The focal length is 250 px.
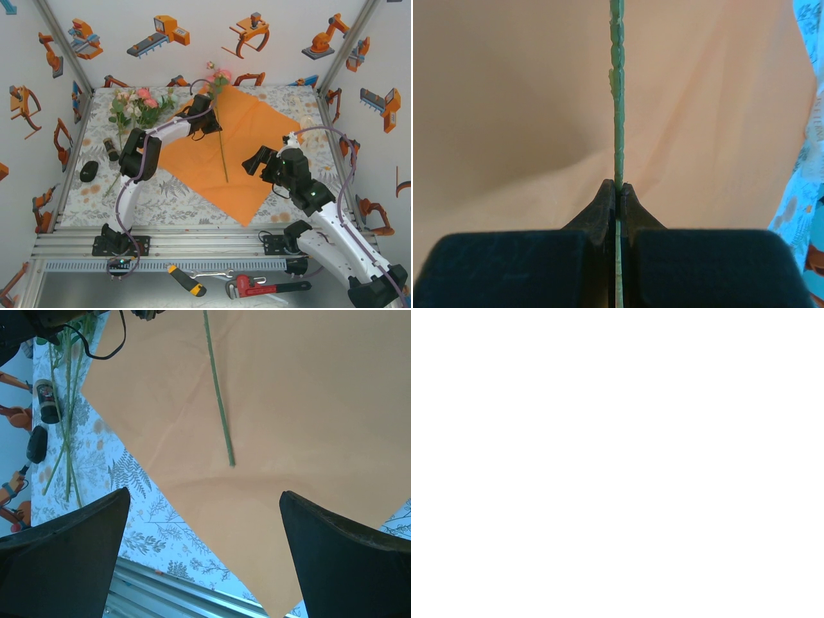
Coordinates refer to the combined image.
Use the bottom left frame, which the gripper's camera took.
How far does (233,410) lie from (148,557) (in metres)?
0.28

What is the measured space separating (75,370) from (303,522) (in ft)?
2.01

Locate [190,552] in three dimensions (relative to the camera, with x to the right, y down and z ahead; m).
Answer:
(-0.024, 0.131, 0.368)

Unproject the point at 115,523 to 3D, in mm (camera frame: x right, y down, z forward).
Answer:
(-46, 31, 127)

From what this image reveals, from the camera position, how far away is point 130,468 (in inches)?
17.70

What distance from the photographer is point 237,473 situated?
0.33 m

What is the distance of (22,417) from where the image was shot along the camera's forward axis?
737 mm

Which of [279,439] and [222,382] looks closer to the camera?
[279,439]

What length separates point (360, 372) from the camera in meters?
0.25

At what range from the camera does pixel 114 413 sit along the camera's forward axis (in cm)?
47.7

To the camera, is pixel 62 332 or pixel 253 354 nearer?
pixel 253 354

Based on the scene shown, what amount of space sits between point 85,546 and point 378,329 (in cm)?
30.2

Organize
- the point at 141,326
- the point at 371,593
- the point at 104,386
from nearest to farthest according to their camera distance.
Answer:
1. the point at 371,593
2. the point at 141,326
3. the point at 104,386

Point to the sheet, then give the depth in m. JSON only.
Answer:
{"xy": [308, 407], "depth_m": 0.276}

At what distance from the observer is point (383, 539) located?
0.252 ft

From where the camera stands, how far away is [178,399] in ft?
1.26

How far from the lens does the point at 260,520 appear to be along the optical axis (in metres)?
0.31

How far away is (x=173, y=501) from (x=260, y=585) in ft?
0.56
